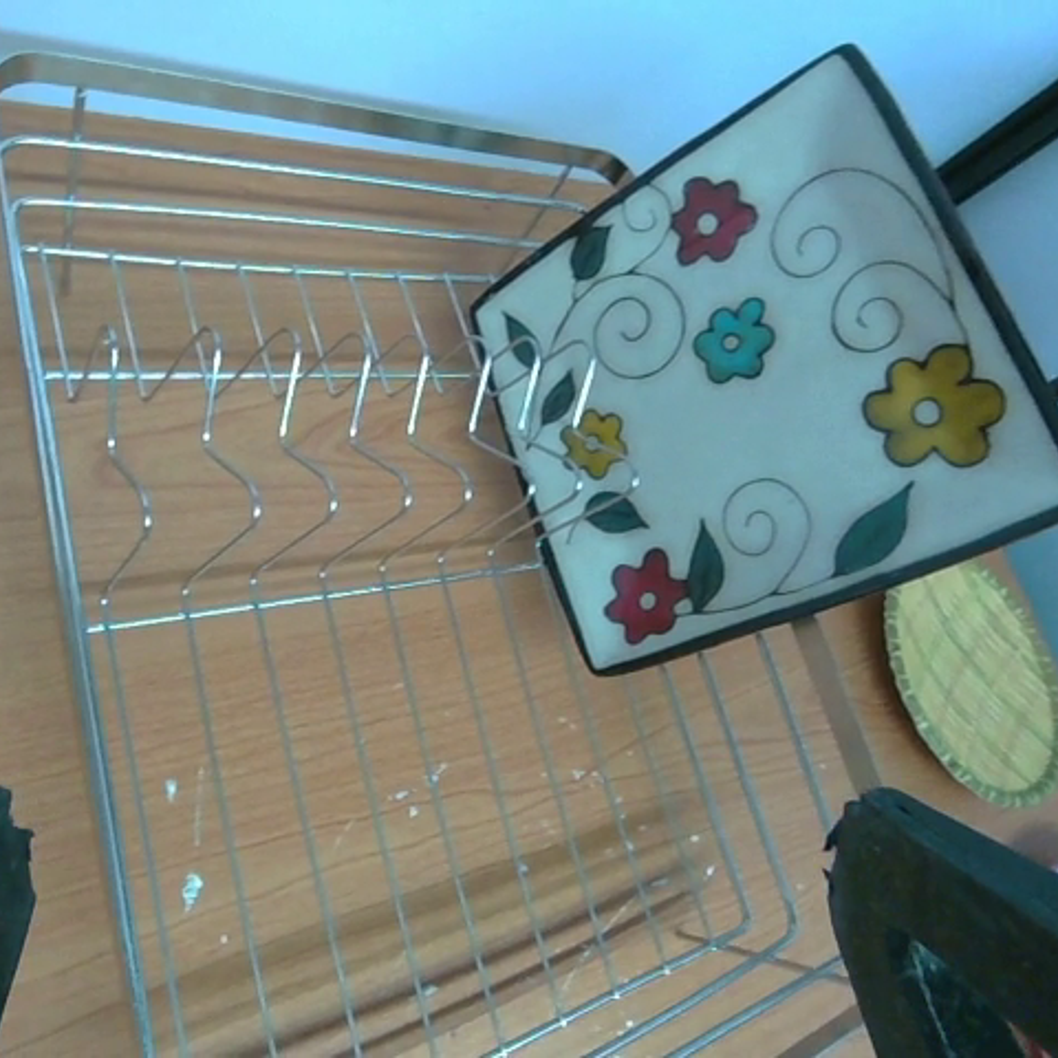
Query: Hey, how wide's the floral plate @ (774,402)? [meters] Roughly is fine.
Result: 0.21 m
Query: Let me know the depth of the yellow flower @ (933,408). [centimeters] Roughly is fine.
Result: 33 cm
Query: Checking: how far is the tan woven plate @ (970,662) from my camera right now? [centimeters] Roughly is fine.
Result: 60 cm
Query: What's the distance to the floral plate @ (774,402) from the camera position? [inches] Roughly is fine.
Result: 15 in
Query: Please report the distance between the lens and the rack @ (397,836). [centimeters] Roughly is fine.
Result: 37 cm
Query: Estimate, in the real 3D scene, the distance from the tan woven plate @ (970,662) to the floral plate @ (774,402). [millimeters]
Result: 362 mm
